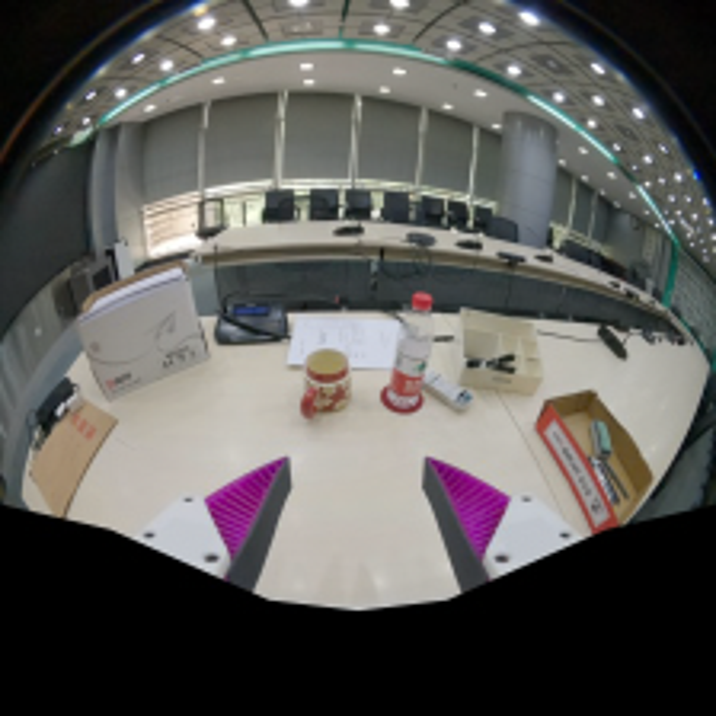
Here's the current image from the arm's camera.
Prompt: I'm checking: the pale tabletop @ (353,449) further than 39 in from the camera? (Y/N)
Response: N

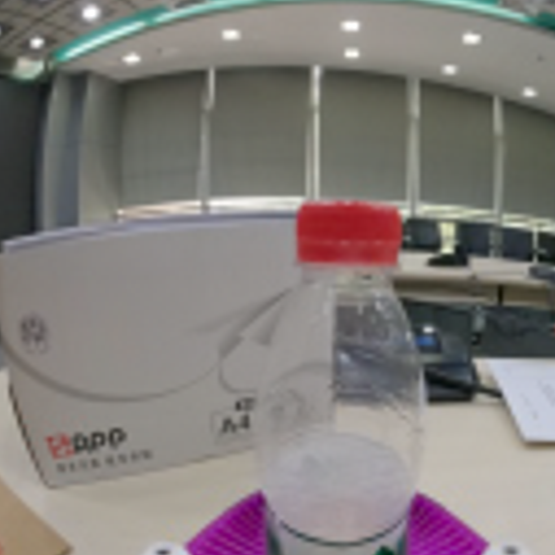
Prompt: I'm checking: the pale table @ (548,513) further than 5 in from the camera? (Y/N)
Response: Y

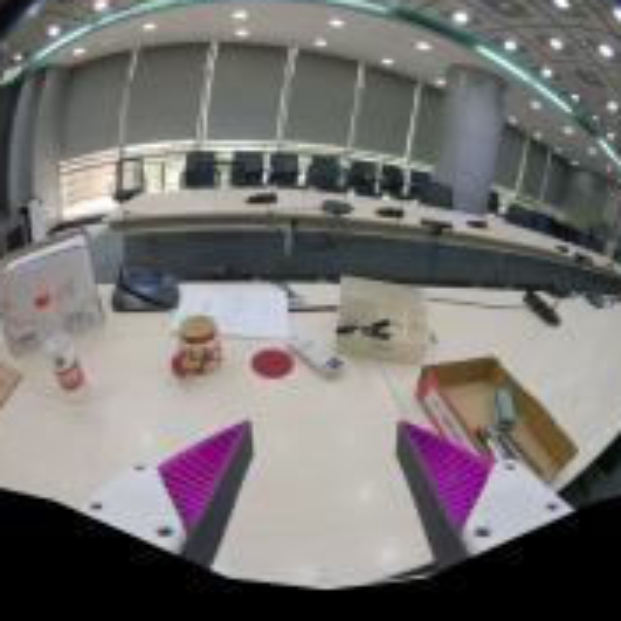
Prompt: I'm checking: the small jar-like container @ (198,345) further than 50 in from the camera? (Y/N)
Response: N

